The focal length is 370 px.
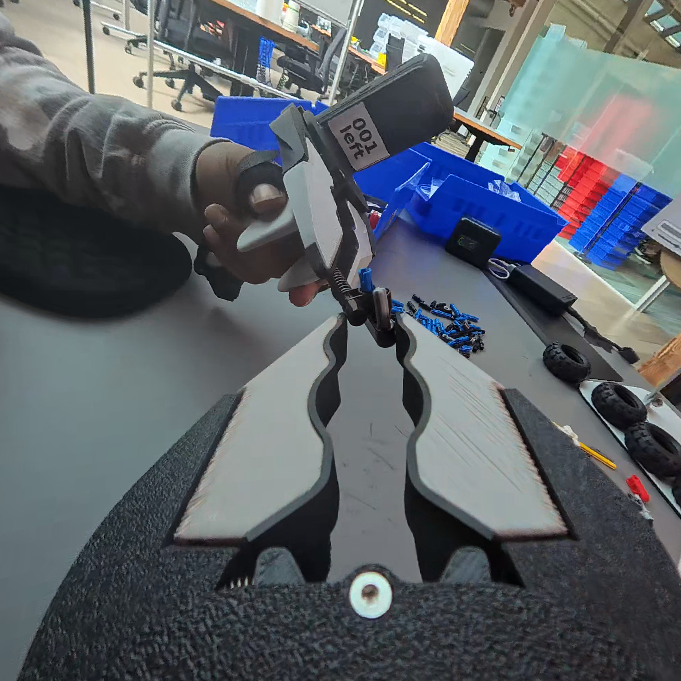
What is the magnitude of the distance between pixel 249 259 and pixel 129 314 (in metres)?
0.099

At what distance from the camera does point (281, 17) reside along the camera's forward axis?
2.388m

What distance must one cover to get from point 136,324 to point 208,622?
25.9 cm

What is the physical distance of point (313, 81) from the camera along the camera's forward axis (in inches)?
148.40

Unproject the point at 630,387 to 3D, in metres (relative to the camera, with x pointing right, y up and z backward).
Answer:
(0.384, -0.063, -0.454)

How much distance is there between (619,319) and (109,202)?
3741 millimetres

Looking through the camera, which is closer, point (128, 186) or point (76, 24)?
point (128, 186)

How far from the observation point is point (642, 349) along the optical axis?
103.14 inches

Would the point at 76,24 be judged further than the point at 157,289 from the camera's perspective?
Yes

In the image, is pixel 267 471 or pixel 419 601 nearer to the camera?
pixel 419 601

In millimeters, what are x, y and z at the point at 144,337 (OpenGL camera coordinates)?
(-130, 1, -267)

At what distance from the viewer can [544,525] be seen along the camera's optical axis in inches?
2.37

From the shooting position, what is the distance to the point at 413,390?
0.332 ft

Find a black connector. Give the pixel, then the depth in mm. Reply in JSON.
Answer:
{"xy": [375, 312], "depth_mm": 139}

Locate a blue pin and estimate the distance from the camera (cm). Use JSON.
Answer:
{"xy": [365, 280], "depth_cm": 14.2}

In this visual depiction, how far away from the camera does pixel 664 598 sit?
49 mm

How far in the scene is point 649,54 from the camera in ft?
12.219

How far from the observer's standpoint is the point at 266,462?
0.077 meters

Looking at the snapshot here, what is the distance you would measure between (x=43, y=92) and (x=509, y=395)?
1.211ft
